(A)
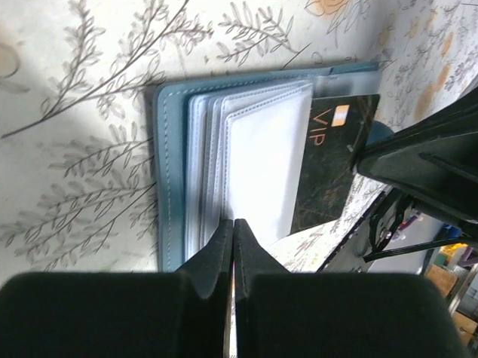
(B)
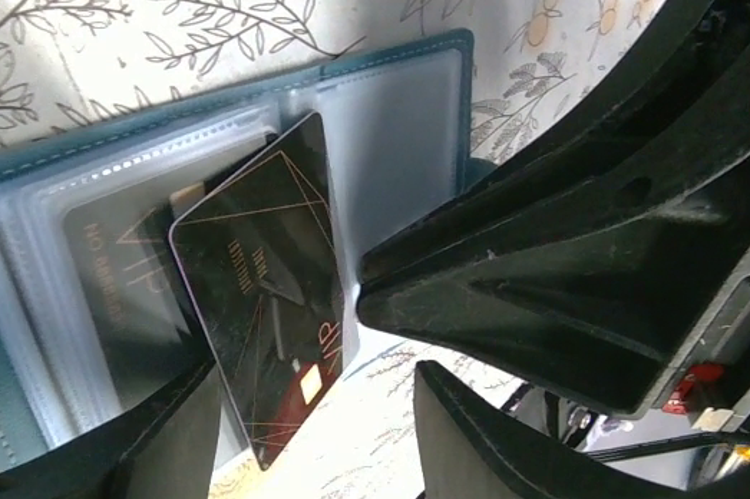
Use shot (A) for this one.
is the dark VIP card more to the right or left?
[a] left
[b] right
[b] right
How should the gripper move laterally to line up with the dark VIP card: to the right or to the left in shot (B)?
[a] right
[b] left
[b] left
